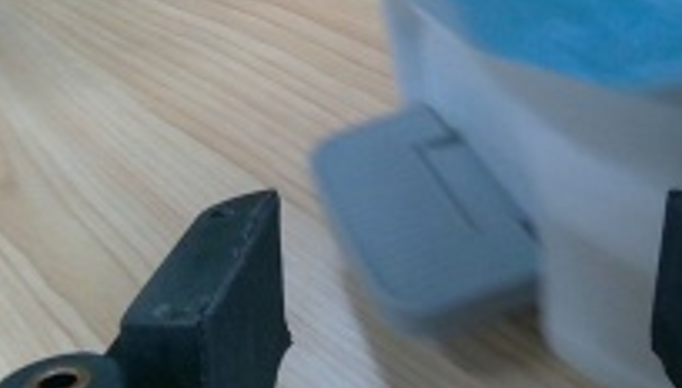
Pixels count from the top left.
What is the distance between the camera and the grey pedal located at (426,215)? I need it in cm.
17.3
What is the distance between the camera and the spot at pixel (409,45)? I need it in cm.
18.7
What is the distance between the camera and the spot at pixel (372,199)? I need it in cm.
18.0
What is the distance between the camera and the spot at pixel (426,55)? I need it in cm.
18.6
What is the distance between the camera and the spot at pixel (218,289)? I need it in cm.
7.7
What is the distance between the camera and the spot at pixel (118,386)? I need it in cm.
6.7
